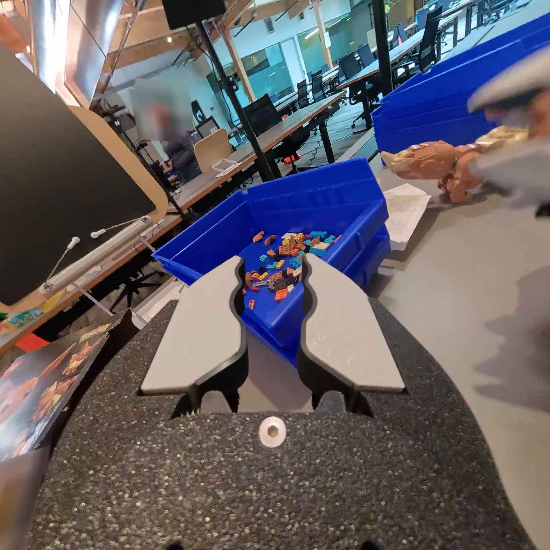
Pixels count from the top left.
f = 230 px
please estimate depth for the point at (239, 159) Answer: It's roughly 203.0 centimetres from the lens.
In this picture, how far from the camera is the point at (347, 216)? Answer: About 30.9 centimetres from the camera.
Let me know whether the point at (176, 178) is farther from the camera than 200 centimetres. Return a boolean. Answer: True
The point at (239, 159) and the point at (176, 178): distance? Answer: Just about 234.2 centimetres.
